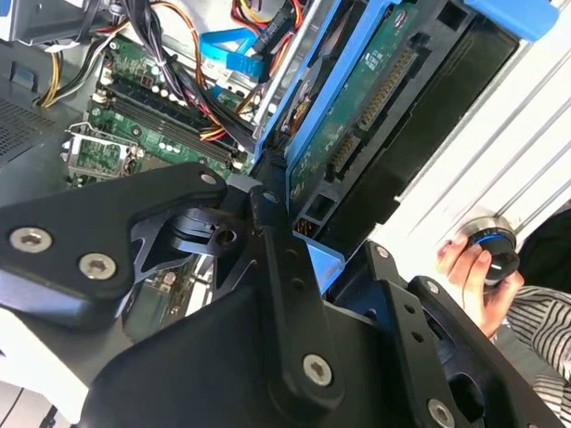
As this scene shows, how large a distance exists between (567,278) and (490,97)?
0.483m

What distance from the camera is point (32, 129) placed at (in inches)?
12.84

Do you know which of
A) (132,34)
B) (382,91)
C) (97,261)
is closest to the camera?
(97,261)

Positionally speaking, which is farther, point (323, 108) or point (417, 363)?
point (323, 108)

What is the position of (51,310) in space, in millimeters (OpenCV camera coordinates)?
(-39, 16, 60)

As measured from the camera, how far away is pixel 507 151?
0.417 meters

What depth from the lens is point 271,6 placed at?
13.30 inches

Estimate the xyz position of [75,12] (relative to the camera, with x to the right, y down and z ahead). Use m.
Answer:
(-0.151, -0.145, 0.259)

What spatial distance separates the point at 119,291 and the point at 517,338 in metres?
0.896

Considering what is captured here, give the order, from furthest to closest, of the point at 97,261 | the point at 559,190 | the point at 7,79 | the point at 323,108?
the point at 559,190 > the point at 7,79 > the point at 323,108 > the point at 97,261

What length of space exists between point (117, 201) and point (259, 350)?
0.147 feet

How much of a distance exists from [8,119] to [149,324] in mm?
249

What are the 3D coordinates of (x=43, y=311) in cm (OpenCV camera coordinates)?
(-4.0, 1.6, 6.0)

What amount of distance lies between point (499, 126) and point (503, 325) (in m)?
0.564

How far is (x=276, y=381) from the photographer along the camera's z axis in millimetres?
61

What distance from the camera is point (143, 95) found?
1.167 feet

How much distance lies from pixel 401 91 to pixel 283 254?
56 mm

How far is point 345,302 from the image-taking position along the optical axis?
11.6cm

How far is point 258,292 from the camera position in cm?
8.2

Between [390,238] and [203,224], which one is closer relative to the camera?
[203,224]

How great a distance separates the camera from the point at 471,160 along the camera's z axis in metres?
0.423

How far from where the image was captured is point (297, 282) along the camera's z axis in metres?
0.081

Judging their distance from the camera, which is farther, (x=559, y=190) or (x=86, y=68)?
(x=559, y=190)
